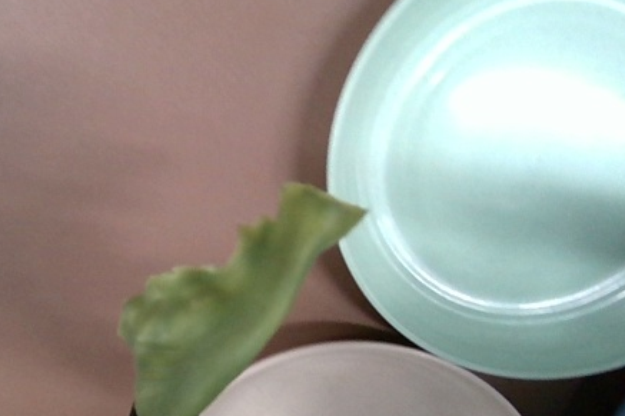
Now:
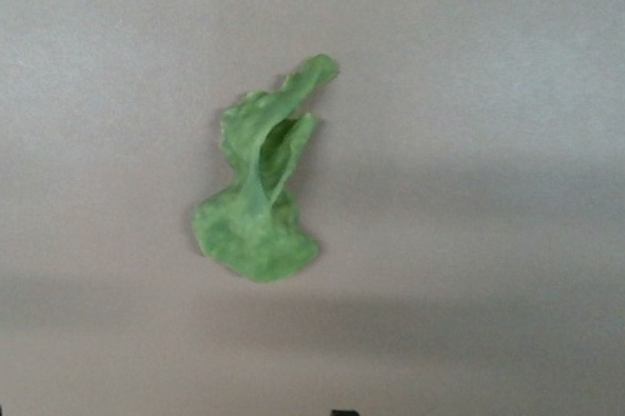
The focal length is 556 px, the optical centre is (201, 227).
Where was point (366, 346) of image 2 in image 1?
out of view
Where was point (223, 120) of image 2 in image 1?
out of view
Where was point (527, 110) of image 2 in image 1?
out of view
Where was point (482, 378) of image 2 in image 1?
[10, 310]
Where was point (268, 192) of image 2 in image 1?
out of view
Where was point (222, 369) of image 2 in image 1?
out of view
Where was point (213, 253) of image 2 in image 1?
out of view
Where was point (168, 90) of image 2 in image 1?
out of view
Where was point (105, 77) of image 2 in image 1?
out of view
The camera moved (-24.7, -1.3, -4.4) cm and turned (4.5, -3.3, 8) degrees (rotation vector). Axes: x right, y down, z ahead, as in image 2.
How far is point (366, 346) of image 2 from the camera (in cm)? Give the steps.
In image 1: out of view, so can't triangulate
Depth by eye ~ 33.9 cm
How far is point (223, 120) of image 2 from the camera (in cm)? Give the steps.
In image 1: out of view, so can't triangulate
Depth by eye ~ 30.9 cm
